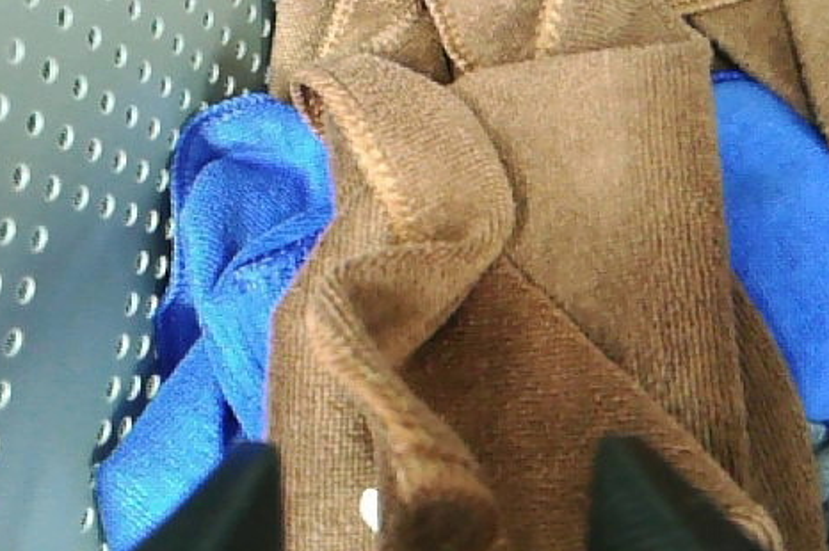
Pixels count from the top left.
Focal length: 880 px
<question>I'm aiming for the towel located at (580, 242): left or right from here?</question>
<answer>right</answer>
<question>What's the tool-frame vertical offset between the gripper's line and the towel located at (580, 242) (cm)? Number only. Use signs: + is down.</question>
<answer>-1.4</answer>
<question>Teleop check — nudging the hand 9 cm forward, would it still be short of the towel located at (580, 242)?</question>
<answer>no</answer>
